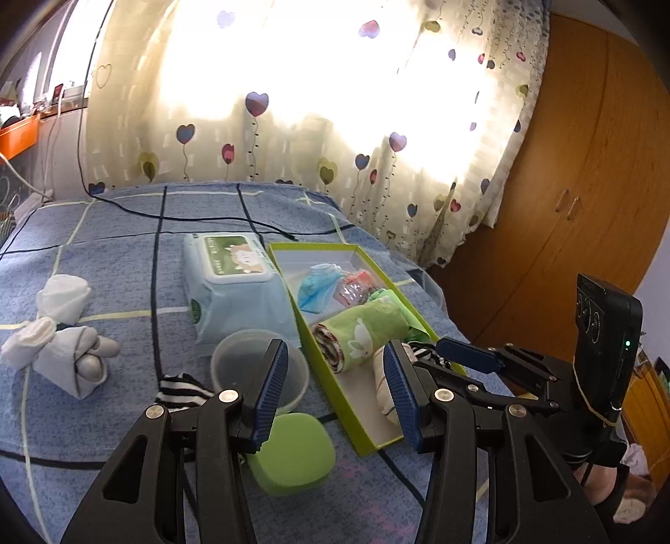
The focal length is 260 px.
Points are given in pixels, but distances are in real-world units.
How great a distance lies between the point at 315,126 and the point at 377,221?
1.390ft

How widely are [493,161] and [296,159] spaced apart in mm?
693

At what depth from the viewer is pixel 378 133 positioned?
63.7cm

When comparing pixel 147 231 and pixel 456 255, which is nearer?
pixel 147 231

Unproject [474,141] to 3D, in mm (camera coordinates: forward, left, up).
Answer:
(721, -505, 499)

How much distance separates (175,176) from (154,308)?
390 millimetres

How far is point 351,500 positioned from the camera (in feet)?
0.486

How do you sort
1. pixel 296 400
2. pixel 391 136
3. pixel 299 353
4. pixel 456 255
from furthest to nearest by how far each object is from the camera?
pixel 456 255
pixel 391 136
pixel 299 353
pixel 296 400

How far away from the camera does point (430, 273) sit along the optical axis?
1.121 m

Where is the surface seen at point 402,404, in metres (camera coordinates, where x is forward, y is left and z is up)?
(0.084, -0.025, -0.045)

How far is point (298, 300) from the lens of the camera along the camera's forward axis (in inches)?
11.77

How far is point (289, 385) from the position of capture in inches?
6.50

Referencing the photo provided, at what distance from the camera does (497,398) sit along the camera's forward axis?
11.8cm

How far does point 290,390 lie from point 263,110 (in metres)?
0.598

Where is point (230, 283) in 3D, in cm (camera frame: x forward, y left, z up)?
(20.8, 8.8, -0.3)

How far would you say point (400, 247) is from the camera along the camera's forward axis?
0.936m

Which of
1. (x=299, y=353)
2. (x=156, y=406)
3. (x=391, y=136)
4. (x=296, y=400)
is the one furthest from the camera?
(x=391, y=136)

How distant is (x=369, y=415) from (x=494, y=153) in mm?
938

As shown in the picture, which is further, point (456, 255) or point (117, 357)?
point (456, 255)

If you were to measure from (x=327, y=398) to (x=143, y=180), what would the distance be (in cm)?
57.5

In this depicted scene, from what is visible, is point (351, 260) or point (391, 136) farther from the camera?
point (391, 136)

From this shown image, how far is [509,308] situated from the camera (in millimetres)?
827

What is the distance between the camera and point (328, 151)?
2.082 feet
